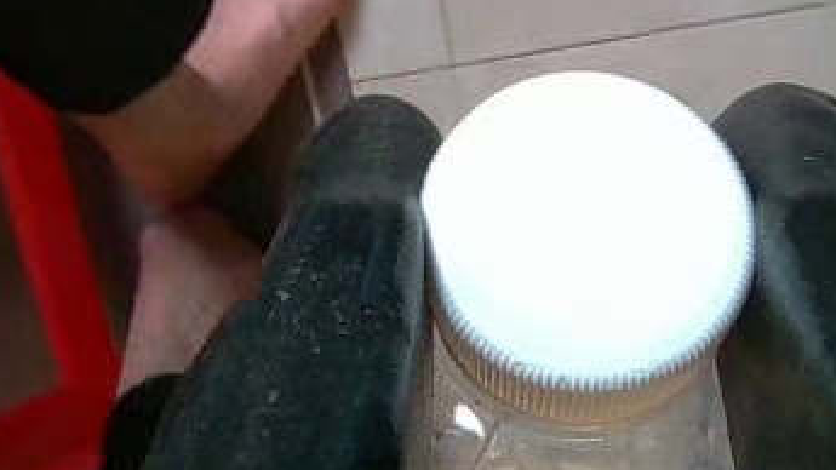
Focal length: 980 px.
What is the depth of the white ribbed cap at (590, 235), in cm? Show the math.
True size ≈ 2.9 cm
Edges: (571, 75), (613, 421)
Size in pixels = √((613 − 571)² + (421 − 75)²) = 349 px
Distance from the camera = focal length × true size ÷ size in pixels = 980 × 2.9 ÷ 349 = 8.1 cm
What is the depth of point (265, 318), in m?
0.07
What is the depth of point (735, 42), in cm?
66.3
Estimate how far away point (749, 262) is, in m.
0.07
